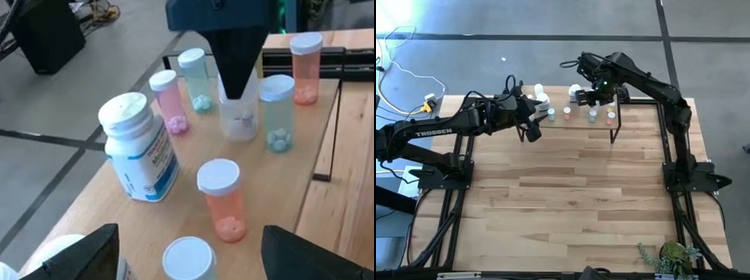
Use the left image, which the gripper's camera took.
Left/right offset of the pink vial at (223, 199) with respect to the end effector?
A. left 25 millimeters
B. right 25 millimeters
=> B
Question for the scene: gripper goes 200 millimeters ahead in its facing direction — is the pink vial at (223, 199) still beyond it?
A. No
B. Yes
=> A
